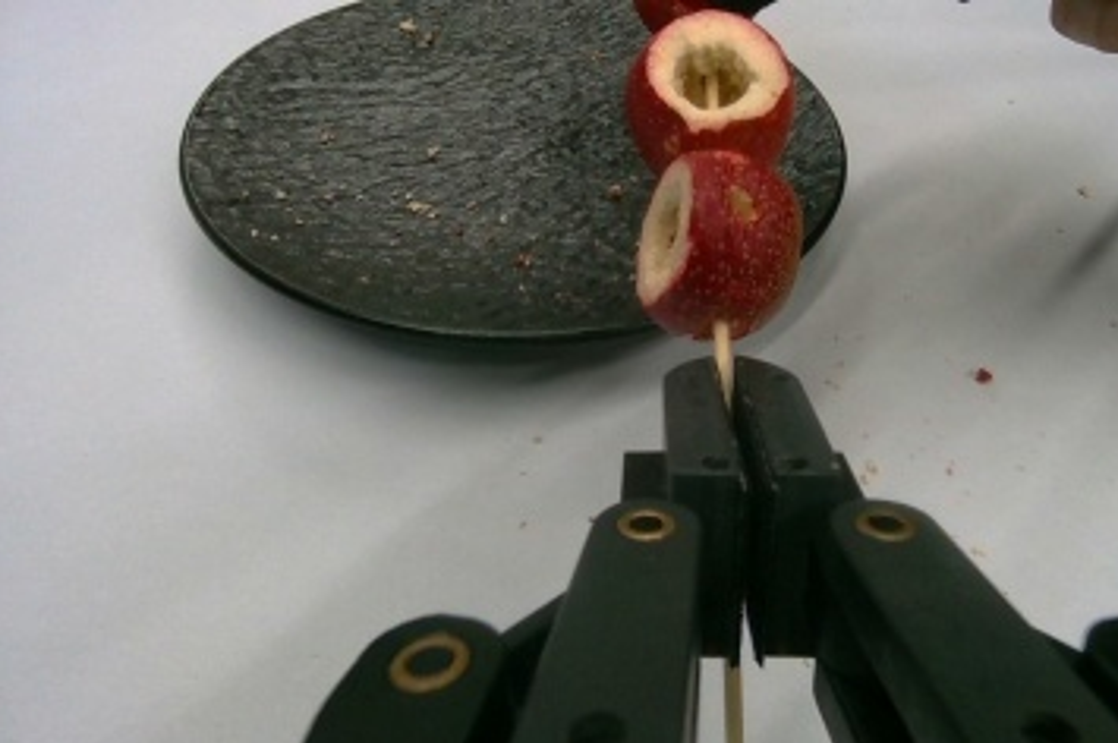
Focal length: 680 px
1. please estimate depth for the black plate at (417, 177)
approx. 22 centimetres
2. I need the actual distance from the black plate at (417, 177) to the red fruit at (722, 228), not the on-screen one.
approx. 16 centimetres
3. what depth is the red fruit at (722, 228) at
approx. 9 centimetres
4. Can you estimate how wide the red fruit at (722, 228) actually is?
approx. 2 centimetres
